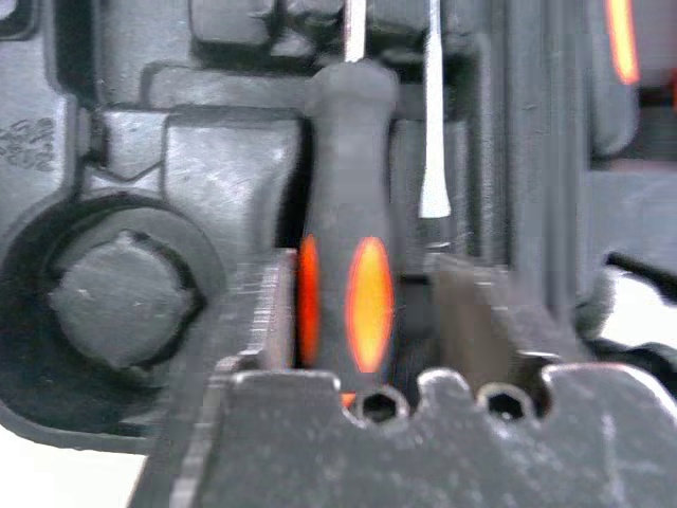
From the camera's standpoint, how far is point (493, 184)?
0.113m

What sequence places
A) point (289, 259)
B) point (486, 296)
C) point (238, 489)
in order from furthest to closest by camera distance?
1. point (289, 259)
2. point (486, 296)
3. point (238, 489)

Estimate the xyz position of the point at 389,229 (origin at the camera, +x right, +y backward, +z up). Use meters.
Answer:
(0.014, -0.111, 0.006)

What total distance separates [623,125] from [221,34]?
11.1cm

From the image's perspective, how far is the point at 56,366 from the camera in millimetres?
102

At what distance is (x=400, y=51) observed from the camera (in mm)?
116

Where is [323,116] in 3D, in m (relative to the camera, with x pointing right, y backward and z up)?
(-0.003, -0.109, 0.035)

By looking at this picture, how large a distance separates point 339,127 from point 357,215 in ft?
0.076

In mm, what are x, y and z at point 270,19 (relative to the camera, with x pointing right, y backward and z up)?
(-17, -112, 62)

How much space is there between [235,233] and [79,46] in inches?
2.65

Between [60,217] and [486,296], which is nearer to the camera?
[486,296]

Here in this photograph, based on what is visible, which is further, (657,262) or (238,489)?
(657,262)

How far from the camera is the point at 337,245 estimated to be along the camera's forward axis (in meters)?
0.105

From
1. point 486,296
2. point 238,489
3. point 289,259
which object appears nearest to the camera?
point 238,489

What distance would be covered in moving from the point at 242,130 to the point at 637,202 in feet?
0.356

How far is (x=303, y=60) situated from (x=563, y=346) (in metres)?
0.096

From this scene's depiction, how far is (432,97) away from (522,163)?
3.0 cm

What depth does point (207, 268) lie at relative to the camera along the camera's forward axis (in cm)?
10.8

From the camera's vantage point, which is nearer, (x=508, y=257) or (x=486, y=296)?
(x=486, y=296)

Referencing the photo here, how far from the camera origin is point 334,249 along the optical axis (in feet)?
0.343

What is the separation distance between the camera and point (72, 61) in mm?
109

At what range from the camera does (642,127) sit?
125mm

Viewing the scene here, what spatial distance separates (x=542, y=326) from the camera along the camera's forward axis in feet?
0.221
